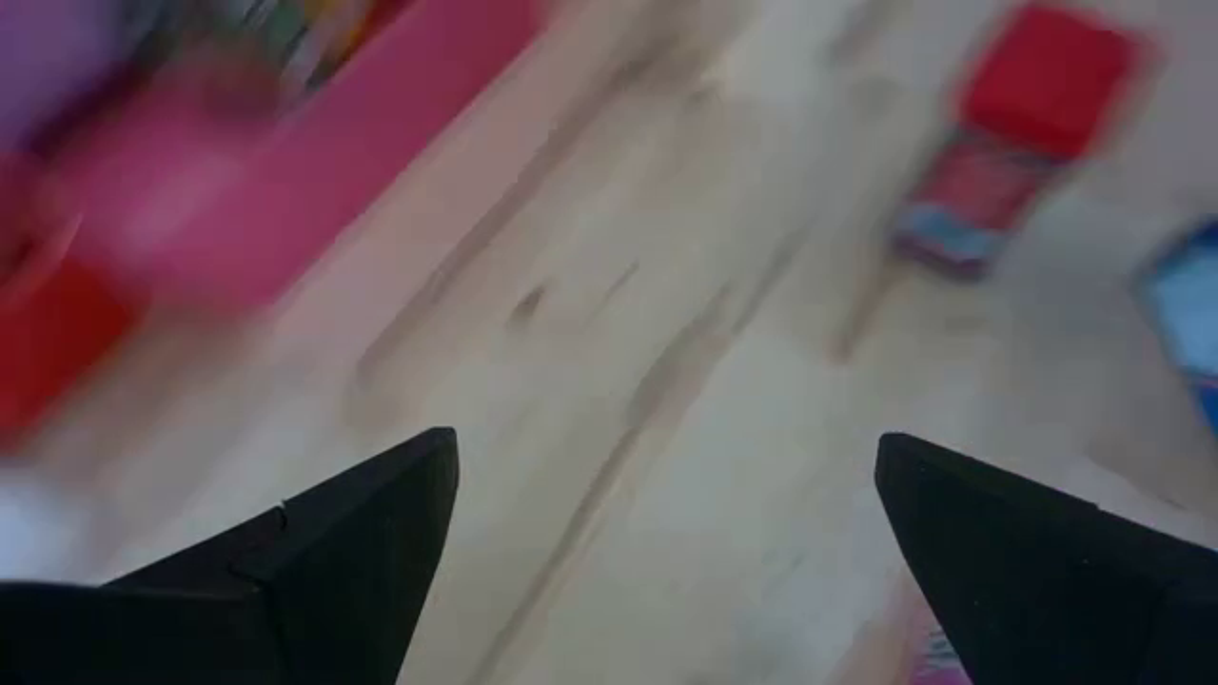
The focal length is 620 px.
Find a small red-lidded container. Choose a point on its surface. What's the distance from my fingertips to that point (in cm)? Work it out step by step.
Where the fingertips would meet: pixel (671, 456), depth ≈ 11.0 cm
Small red-lidded container: pixel (1047, 84), depth ≈ 19.9 cm
Forward = object depth − fingertip depth = 19.9 − 11.0 = 8.9 cm
Right of the fingertips ≈ 13.1 cm
Down from the fingertips ≈ -10.5 cm
Straight-line distance = √(forward² + right² + down²) = √(8.9² + 13.1² + (-10.5)²) = 19.0 cm
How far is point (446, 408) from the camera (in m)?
0.252
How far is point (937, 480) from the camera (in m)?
0.090
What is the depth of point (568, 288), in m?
0.273
